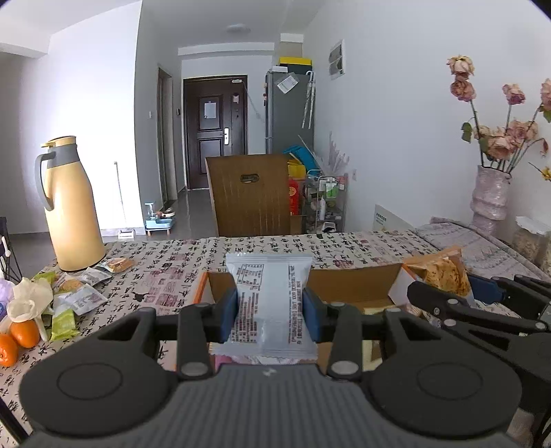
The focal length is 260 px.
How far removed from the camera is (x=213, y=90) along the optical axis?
161.45 inches

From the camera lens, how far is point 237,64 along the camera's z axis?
3917 millimetres

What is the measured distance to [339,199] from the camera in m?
2.120

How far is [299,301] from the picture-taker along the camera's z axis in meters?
0.135

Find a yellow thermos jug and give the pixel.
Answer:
(71, 207)

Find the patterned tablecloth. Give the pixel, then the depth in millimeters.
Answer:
(165,262), 546 millimeters

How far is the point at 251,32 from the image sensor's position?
3.118 m

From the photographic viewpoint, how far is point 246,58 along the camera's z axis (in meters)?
3.878

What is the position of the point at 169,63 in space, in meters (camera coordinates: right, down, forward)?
(-1.579, -2.594, 3.173)

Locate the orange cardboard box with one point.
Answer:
(358, 283)

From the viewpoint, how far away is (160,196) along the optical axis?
3227 millimetres

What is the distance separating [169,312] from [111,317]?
0.107 m

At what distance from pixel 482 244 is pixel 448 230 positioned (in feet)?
0.434

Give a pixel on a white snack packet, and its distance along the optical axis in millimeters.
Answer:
(270,303), 137 millimeters

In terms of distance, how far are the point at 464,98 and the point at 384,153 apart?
100.6 centimetres

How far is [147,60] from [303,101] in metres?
1.957

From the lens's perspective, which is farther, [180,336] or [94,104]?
[94,104]

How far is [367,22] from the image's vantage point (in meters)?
1.273

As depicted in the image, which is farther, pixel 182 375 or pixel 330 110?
pixel 330 110

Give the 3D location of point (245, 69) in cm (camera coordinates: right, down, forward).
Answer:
(-45.6, -290.5, 397.4)

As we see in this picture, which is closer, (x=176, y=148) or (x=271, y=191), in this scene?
(x=271, y=191)
